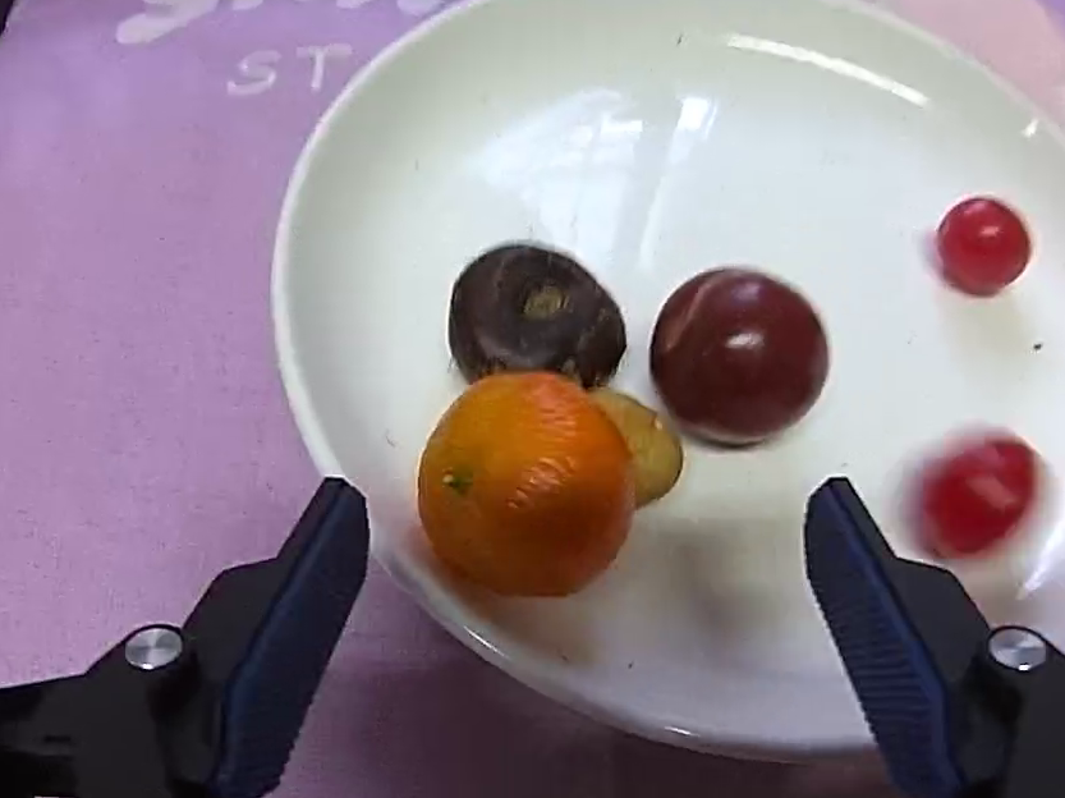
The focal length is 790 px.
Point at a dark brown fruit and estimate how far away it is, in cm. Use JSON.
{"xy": [536, 315], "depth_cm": 17.6}
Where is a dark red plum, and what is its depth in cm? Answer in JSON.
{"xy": [738, 356], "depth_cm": 16.5}
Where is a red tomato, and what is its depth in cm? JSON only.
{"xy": [977, 494], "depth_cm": 15.8}
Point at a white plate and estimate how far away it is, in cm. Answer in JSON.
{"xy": [725, 17], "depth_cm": 26.8}
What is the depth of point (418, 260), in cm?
21.0
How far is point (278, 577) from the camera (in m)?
0.09
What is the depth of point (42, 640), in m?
0.14
